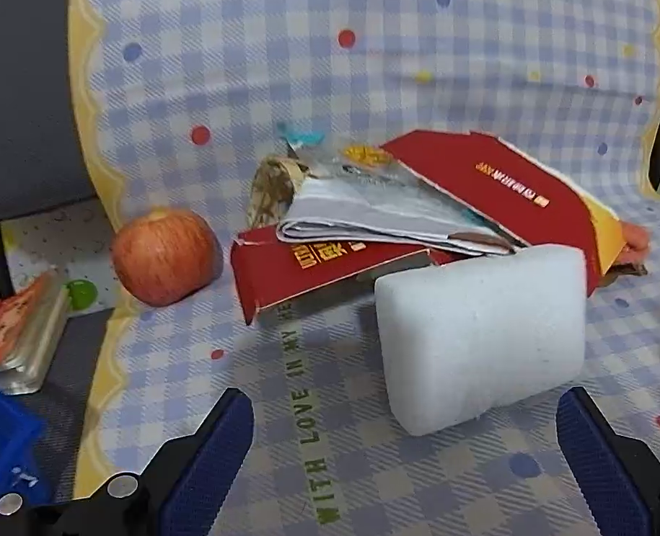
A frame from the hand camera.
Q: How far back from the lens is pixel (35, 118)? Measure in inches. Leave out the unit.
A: 10.6
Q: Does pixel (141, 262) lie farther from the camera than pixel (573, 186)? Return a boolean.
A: true
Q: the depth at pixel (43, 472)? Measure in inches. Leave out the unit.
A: 7.8
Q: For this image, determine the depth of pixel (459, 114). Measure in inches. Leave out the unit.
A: 14.0
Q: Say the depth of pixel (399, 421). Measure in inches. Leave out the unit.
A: 7.5
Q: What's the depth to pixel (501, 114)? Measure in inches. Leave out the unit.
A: 14.3
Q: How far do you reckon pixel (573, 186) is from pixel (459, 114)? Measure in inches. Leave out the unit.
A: 5.3
